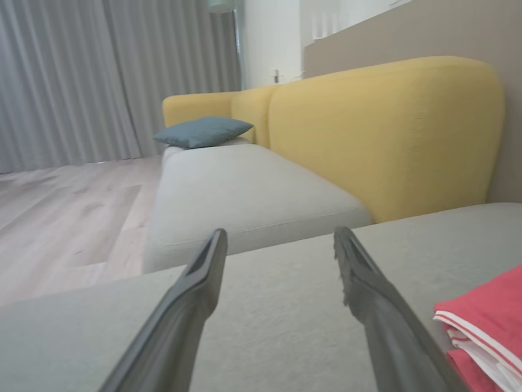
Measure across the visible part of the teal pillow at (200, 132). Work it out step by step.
Real span ~ 58.1 cm
Opposite edges: (159, 141), (250, 123)
Span in pixels = sqrt((250 - 159)**2 + (141 - 123)**2) = 93 px
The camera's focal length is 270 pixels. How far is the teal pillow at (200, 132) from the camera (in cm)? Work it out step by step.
Distance = focal length * real span / span in pixels = 270 * 58.1 / 93 = 168.7 cm
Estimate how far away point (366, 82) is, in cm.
73.7
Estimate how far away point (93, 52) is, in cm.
288.2
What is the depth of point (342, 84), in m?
0.85
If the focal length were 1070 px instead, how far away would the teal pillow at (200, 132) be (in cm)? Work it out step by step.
Distance = focal length * real span / span in pixels = 1070 * 58.1 / 93 = 668.5 cm
